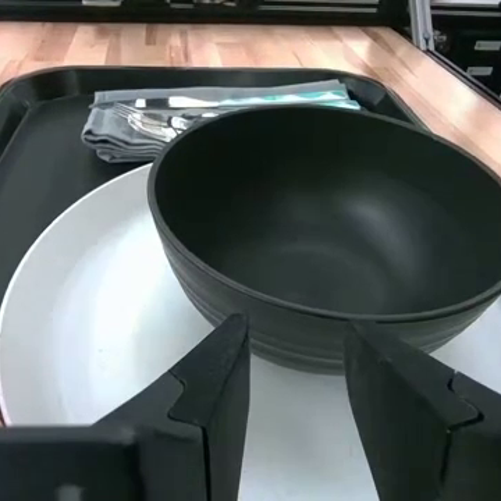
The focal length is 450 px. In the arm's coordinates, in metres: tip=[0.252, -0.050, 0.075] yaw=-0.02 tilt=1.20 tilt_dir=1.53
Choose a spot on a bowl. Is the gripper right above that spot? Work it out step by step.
Bowl: at (337, 221)
Going straight down, the gripper lands at: (269, 483)
Gap right in the image ≈ 0.036 m
Gap up in the image ≈ 0.124 m
Image right, in the arm's axes = (cos(yaw), sin(yaw)) = (cos(-0.02), sin(-0.02)) = (1.000, -0.020)
Image up, in the arm's axes = (-sin(yaw), cos(yaw)) = (0.020, 1.000)
Move = gap right * image right + gap up * image up = 0.036 * (1.000, -0.020) + 0.124 * (0.020, 1.000) = (0.038, 0.123) m
New position = tip + move = (0.252, -0.050) + (0.038, 0.123) = (0.290, 0.073) m
Length of the move = sqrt(0.038^2 + 0.123^2) = 0.129 m
Lined up (within 0.02 m)? 0.129 >= 0.02, so no
